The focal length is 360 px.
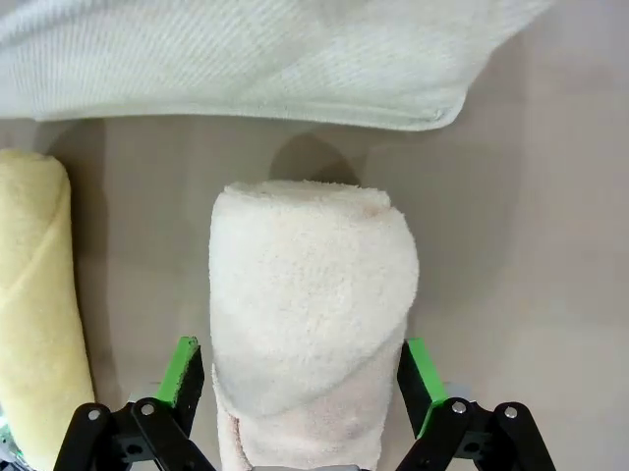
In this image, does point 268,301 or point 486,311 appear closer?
point 268,301

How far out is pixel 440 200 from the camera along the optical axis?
15.8 centimetres

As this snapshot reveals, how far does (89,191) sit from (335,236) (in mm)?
174

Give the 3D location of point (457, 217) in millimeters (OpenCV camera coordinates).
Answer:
(67, -12, 159)

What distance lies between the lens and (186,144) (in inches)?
6.81

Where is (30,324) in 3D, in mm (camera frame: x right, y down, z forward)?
(-159, 46, 151)

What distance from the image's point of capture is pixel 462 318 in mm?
170

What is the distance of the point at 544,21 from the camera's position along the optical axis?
0.125m

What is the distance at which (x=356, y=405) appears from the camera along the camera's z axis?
117mm

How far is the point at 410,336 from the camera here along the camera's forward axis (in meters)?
0.176

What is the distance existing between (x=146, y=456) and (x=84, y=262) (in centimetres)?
16.5

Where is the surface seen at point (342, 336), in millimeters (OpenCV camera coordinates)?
(8, 28, 106)

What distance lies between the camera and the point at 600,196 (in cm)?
14.1

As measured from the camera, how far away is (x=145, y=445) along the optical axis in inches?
3.37

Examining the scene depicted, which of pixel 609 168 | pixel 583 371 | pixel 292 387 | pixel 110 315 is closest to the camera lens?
pixel 292 387

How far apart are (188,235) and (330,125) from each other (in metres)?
0.094

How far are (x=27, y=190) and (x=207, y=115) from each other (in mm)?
106

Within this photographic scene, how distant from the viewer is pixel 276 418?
0.115 m

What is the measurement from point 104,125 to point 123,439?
0.174 metres

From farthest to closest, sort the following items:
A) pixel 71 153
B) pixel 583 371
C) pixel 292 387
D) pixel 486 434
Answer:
pixel 71 153
pixel 583 371
pixel 292 387
pixel 486 434

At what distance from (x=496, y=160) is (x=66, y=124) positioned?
0.829 feet

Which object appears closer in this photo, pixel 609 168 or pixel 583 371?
pixel 609 168

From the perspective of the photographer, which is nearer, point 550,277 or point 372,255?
point 372,255
